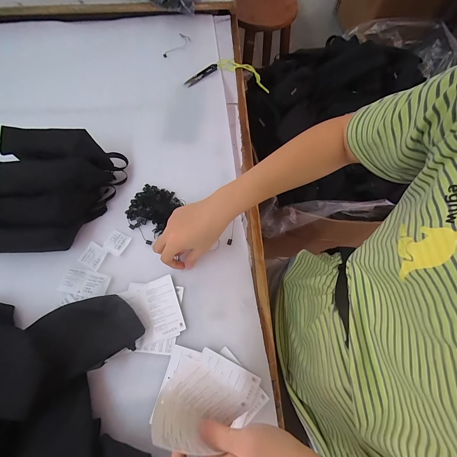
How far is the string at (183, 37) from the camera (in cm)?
63.8
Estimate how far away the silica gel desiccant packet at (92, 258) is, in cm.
42.8
